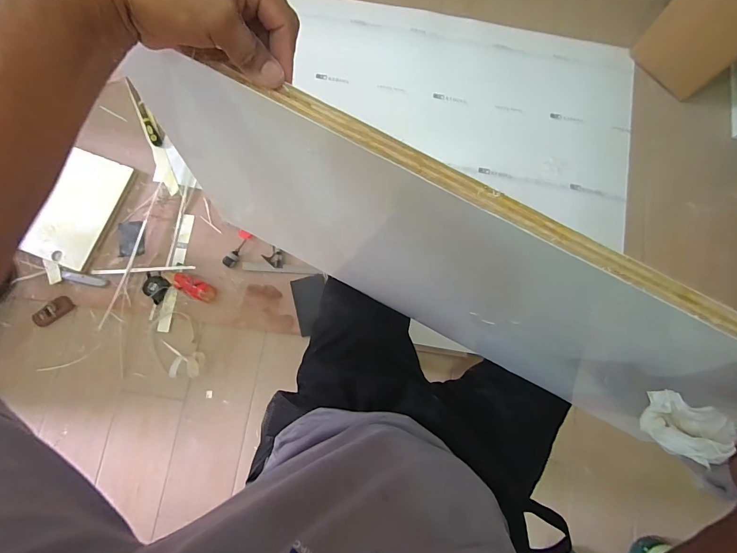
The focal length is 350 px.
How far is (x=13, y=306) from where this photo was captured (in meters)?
1.127

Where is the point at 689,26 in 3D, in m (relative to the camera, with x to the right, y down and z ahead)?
(1.046, -0.812, 1.144)

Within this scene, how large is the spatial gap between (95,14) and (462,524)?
46.7 cm

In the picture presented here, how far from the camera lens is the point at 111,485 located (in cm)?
108.6

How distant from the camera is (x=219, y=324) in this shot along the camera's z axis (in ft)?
3.742

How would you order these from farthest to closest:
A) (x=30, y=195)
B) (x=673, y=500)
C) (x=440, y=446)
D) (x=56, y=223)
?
(x=56, y=223) > (x=673, y=500) > (x=440, y=446) > (x=30, y=195)

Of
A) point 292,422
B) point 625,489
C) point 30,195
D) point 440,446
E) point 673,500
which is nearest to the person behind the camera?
point 30,195

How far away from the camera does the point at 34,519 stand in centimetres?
17.0

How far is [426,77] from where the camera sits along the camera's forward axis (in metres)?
1.321

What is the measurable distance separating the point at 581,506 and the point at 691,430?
1103 millimetres

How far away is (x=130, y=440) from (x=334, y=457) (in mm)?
1127

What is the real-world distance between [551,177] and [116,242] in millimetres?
1503

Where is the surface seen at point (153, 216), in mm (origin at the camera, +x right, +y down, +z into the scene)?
(-709, -194, 1192)

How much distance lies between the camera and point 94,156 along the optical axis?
115.8 cm

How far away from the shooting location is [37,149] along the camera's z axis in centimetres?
23.2

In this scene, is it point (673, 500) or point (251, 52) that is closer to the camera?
point (251, 52)

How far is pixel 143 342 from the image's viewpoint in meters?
1.122

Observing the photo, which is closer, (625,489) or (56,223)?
(625,489)

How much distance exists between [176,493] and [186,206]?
89.0 centimetres

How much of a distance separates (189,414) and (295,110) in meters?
1.106

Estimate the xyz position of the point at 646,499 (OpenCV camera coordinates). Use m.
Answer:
(0.818, 0.658, 0.994)

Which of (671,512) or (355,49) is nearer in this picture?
(671,512)

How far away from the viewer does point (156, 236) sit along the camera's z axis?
46.72 inches
